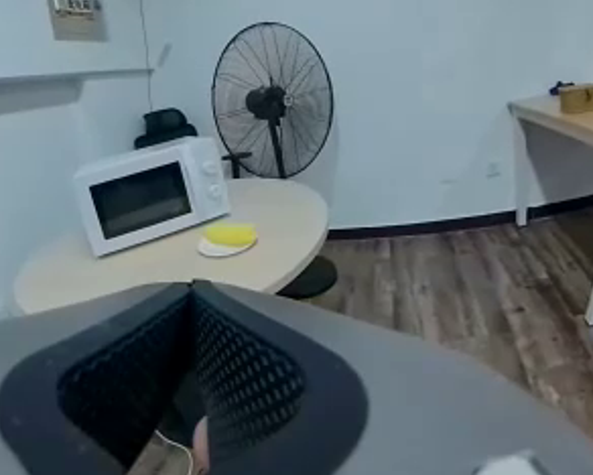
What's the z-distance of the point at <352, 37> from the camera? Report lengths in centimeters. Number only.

161.2

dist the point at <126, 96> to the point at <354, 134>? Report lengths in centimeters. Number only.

152.4

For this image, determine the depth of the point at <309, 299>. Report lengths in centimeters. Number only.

173.4

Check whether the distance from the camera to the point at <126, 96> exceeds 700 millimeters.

yes

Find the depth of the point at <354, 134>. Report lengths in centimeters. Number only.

190.6

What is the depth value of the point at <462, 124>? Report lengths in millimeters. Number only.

1768

